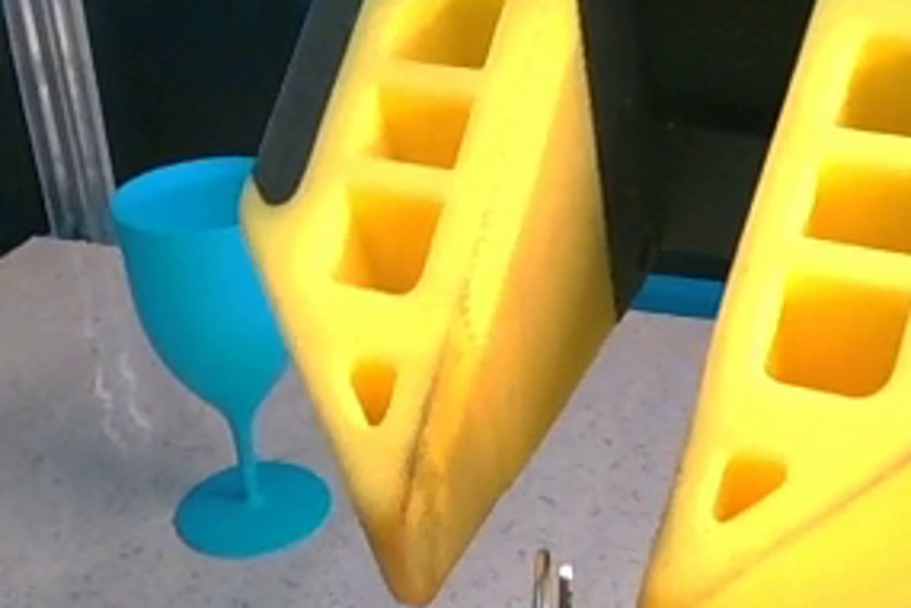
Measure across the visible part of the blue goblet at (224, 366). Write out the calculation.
Real size ≈ 18.2 cm
Edges: (184, 166), (261, 552)
Size in the image = sqrt((261 - 184)^2 + (552 - 166)^2) = 394 px
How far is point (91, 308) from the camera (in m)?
0.802
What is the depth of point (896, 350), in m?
0.103
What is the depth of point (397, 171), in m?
0.119
